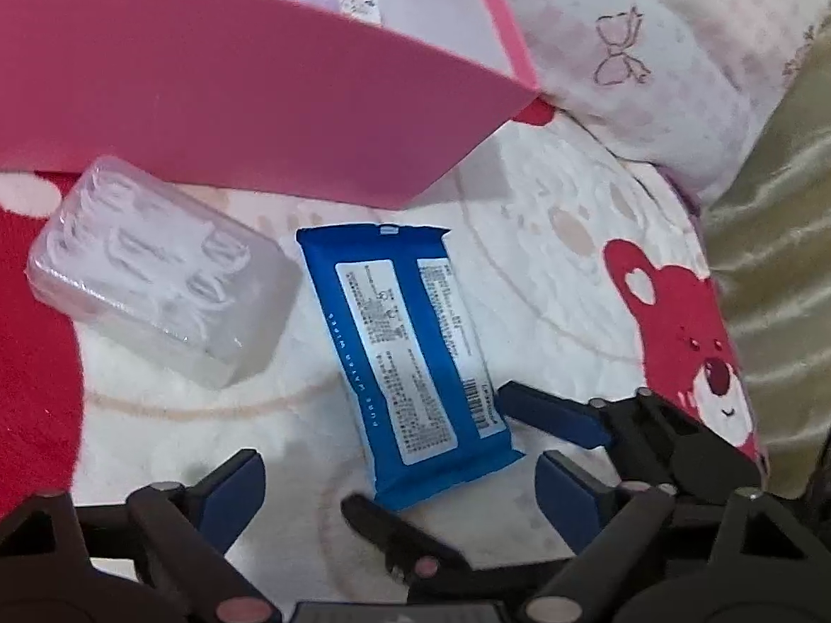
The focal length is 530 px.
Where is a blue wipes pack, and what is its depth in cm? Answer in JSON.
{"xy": [388, 292], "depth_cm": 23.7}
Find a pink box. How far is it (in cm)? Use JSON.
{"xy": [73, 56], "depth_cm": 12.9}
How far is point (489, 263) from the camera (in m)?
0.299
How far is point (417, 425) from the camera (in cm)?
21.5
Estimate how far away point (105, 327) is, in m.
0.177
